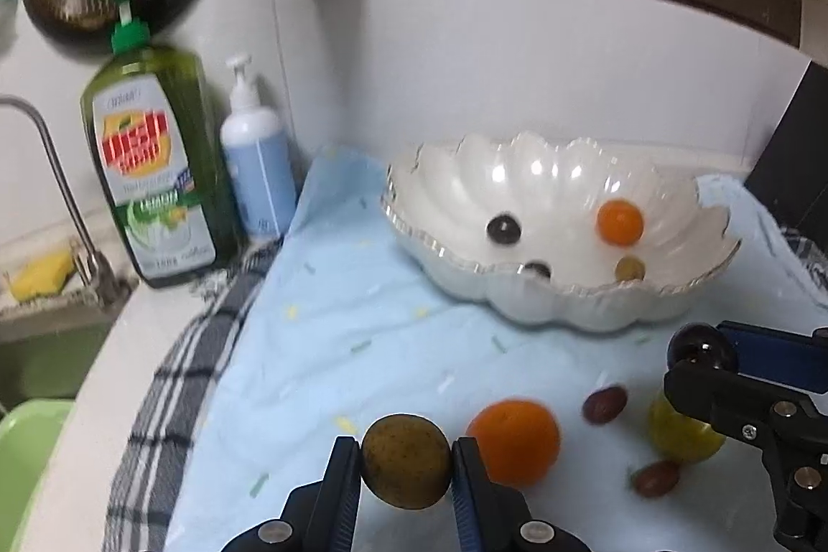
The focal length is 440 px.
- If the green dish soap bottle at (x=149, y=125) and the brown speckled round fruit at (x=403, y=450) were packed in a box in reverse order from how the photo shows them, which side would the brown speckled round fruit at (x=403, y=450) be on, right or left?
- left
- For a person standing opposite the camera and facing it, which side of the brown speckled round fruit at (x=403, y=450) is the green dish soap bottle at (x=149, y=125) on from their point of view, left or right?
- right
